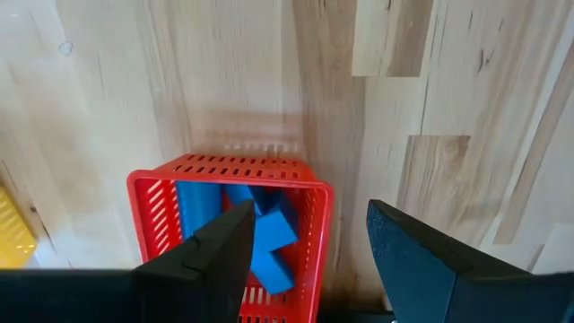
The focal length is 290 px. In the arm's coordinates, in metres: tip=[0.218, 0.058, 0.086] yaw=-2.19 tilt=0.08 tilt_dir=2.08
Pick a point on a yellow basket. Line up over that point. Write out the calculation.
Yellow basket: at (16, 239)
Spot straight below the gripper: (309, 128)
Error right in the image ≈ -0.233 m
Error up in the image ≈ -0.085 m
Image right, in the arm's axes = (cos(yaw), sin(yaw)) = (cos(-2.19), sin(-2.19)) = (-0.580, -0.814)
Image up, in the arm's axes = (-sin(yaw), cos(yaw)) = (0.814, -0.580)
Move = error right · image right + error up · image up = -0.233 · (-0.580, -0.814) + (-0.085) · (0.814, -0.580) = (0.066, 0.239) m
Goal = tip + move = (0.218, 0.058) + (0.066, 0.239) = (0.284, 0.297) m
Distance to move = √(0.066² + 0.239²) = 0.248 m
Lined up before moving (within 0.02 m)? 0.248 ≥ 0.02, so no
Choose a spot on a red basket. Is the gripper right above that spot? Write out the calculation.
Red basket: at (285, 308)
Spot straight below the gripper: (309, 128)
Error right in the image ≈ -0.018 m
Error up in the image ≈ -0.152 m
Image right, in the arm's axes = (cos(yaw), sin(yaw)) = (cos(-2.19), sin(-2.19)) = (-0.580, -0.814)
Image up, in the arm's axes = (-sin(yaw), cos(yaw)) = (0.814, -0.580)
Move = error right · image right + error up · image up = -0.018 · (-0.580, -0.814) + (-0.152) · (0.814, -0.580) = (-0.113, 0.103) m
Goal = tip + move = (0.218, 0.058) + (-0.113, 0.103) = (0.105, 0.161) m
Distance to move = √((-0.113)² + 0.103²) = 0.153 m
Lined up (within 0.02 m)? 0.153 ≥ 0.02, so no
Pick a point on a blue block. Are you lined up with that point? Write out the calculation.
Blue block: at (198, 194)
Spot straight below the gripper: (309, 128)
Error right in the image ≈ -0.073 m
Error up in the image ≈ -0.035 m
Image right, in the arm's axes = (cos(yaw), sin(yaw)) = (cos(-2.19), sin(-2.19)) = (-0.580, -0.814)
Image up, in the arm's axes = (-sin(yaw), cos(yaw)) = (0.814, -0.580)
Move = error right · image right + error up · image up = -0.073 · (-0.580, -0.814) + (-0.035) · (0.814, -0.580) = (0.014, 0.080) m
Goal = tip + move = (0.218, 0.058) + (0.014, 0.080) = (0.232, 0.138) m
Distance to move = √(0.014² + 0.080²) = 0.081 m
Lined up (within 0.02 m)? 0.081 ≥ 0.02, so no
